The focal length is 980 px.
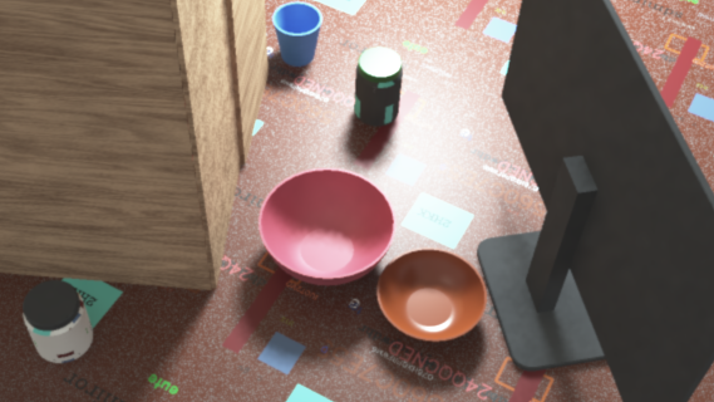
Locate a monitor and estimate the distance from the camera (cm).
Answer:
[607, 205], 115.1 cm

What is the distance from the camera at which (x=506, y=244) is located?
1.450 m

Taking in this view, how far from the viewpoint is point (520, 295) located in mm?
1396

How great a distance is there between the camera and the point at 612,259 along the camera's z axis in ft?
3.799

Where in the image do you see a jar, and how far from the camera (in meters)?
(378,87), 1.520 meters

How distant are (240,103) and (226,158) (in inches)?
3.57

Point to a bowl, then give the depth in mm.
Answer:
(432,294), 1399 mm

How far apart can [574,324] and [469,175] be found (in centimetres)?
30.0

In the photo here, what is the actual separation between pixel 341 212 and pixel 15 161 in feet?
1.585

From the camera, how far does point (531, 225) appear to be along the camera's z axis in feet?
4.874

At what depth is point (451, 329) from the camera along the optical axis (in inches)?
53.47

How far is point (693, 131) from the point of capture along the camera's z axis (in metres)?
1.616

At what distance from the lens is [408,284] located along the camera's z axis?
1.403 meters

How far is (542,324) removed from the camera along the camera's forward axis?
53.85 inches

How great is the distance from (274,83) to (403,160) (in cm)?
26.7

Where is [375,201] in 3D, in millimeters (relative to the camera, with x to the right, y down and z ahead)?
(27, 1, 1437)

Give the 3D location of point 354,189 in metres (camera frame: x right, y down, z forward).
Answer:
(-0.004, -0.018, 1.453)
